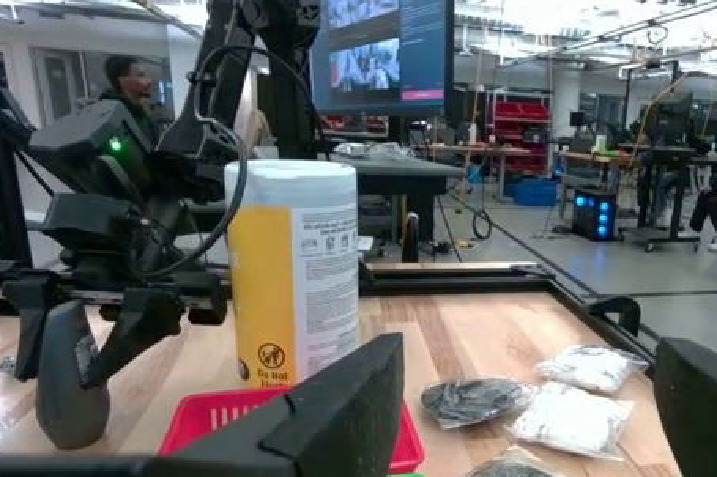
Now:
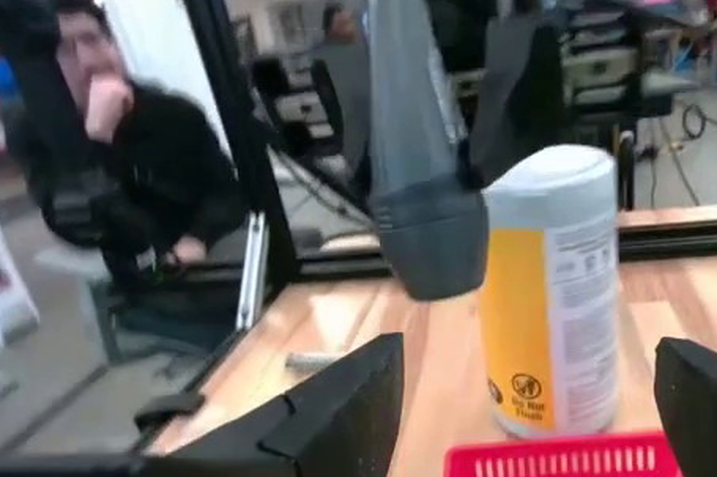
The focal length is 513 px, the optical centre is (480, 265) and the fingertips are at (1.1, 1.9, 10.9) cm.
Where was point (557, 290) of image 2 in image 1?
[301, 263]
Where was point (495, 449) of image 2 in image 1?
[231, 397]
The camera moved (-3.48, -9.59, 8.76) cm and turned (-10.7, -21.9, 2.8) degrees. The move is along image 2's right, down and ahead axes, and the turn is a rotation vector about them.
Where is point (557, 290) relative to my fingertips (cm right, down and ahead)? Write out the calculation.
Match in image 1: (301, 263)
Lens distortion: small
With the camera's turn undone = (301, 263) rotated by (10.7, 21.9, -2.8) degrees = (501, 171)
Shift in y = 171 − 290 = -119 px
Pixels from centre = 171 − 265 = -94 px
Depth = (focal length × move down − pixels from centre × move ahead) / shift = (513 × (-9.59) − (-94) × 8.76) / (-119) = (-4919.67 − (-823.44)) / (-119) = -4096.23 / (-119) = 34.4 cm
Right of the camera = (x − centre x) × depth / focal length = (557 − 480) × 34.4 / 513 = 5.2 cm
Down from the camera = (y − centre y) × depth / focal length = (290 − 265) × 34.4 / 513 = 1.7 cm
Offset = (right, down, depth) − fingertips = (5.2, 1.7, 34.4) − (1.1, 1.9, 10.9) = (4.1, -0.2, 23.5) cm
Between the fingers? no
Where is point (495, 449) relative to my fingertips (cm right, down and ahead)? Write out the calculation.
Match in image 1: (231, 397)
Lens distortion: small
With the camera's turn undone = (231, 397) rotated by (10.7, 21.9, -2.8) degrees = (452, 296)
Shift in y = 296 − 449 = -153 px
Pixels from centre = 296 − 265 = 31 px
Depth = (focal length × move down − pixels from centre × move ahead) / shift = (513 × (-9.59) − 31 × 8.76) / (-153) = (-4919.67 − 271.56) / (-153) = -5191.23 / (-153) = 33.9 cm
Right of the camera = (x − centre x) × depth / focal length = (495 − 480) × 33.9 / 513 = 1.0 cm
Down from the camera = (y − centre y) × depth / focal length = (449 − 265) × 33.9 / 513 = 12.2 cm
Offset = (right, down, depth) − fingertips = (1.0, 12.2, 33.9) − (1.1, 1.9, 10.9) = (-0.1, 10.3, 23.0) cm
Between the fingers? no
